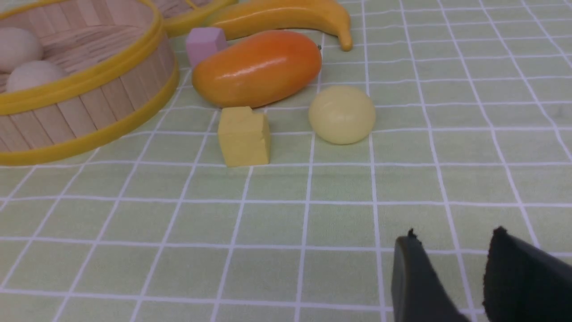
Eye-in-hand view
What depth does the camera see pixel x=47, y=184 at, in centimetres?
34.2
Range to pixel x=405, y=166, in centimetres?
31.2
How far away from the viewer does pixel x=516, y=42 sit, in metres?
0.429
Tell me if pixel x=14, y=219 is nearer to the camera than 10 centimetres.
No
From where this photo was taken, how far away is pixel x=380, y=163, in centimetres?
31.8
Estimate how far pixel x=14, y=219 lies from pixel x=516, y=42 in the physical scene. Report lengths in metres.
0.497
